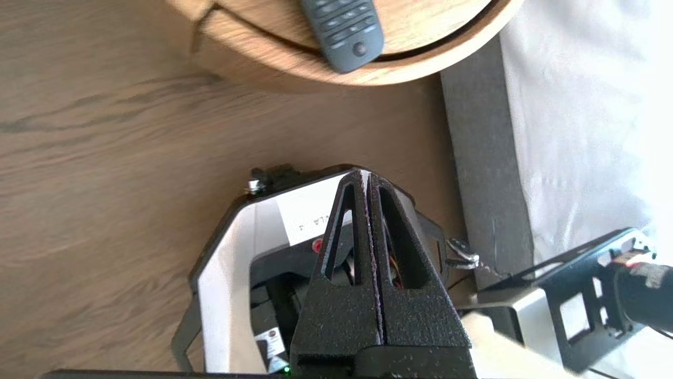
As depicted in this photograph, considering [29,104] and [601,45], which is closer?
[601,45]

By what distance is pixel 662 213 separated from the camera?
0.514 m

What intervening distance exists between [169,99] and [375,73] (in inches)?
24.58

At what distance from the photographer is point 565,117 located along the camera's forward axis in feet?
1.882

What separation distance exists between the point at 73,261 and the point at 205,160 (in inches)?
13.64

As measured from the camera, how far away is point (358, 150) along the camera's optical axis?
3.062ft

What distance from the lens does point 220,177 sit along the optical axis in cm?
80.7

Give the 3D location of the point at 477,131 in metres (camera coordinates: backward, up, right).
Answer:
(-0.769, 0.140, 0.317)

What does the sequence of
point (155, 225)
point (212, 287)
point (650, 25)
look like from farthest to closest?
point (155, 225) > point (212, 287) > point (650, 25)

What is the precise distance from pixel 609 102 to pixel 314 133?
59.7cm

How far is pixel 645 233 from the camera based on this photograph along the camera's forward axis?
547 mm

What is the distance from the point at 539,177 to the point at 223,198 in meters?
0.690

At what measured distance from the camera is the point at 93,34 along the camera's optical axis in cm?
67.2

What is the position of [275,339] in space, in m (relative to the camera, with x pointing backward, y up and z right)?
(-0.692, -0.296, -0.125)

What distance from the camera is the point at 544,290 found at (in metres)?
0.448

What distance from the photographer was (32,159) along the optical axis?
26.30 inches

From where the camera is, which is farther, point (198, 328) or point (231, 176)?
point (231, 176)

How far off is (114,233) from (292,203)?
43.4 centimetres

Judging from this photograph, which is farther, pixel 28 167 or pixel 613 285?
pixel 28 167

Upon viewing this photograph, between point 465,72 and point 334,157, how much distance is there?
0.373 metres

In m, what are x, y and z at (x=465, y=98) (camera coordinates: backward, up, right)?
(-0.757, 0.213, 0.285)

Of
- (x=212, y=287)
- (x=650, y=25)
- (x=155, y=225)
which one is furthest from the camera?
(x=155, y=225)

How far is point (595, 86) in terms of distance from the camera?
511mm
